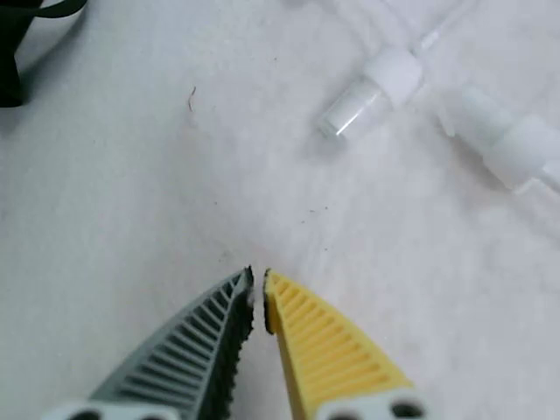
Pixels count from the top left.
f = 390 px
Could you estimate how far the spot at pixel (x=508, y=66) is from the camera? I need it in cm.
16.8
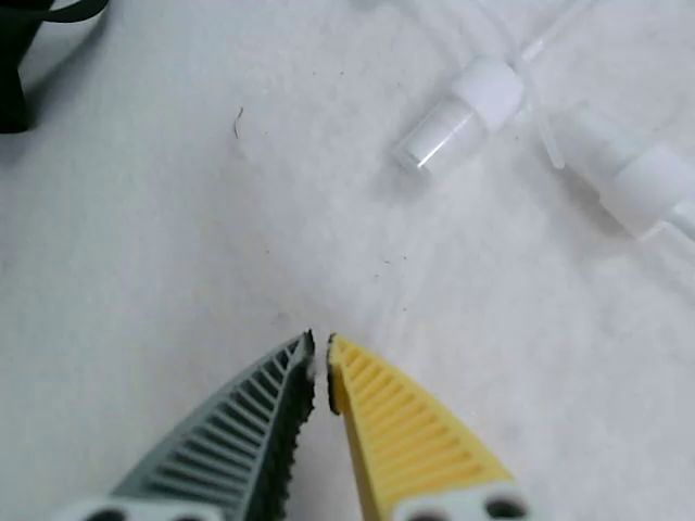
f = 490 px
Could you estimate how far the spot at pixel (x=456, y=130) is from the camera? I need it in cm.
16.4
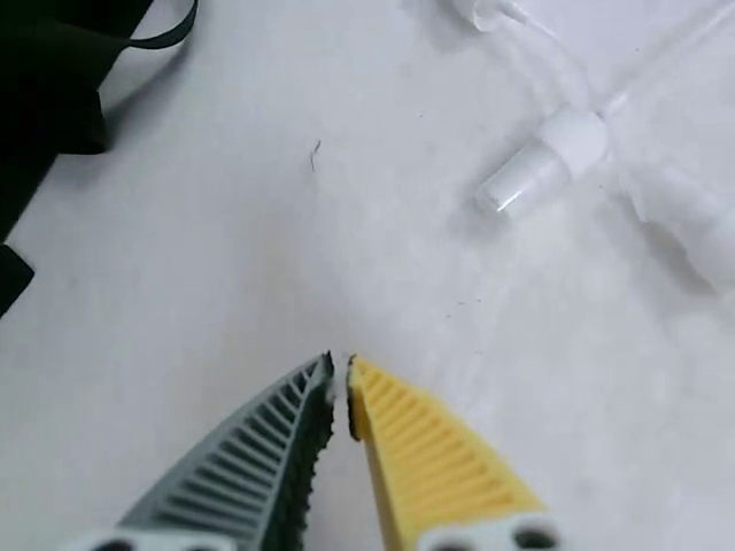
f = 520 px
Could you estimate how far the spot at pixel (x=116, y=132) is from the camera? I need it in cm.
25.1
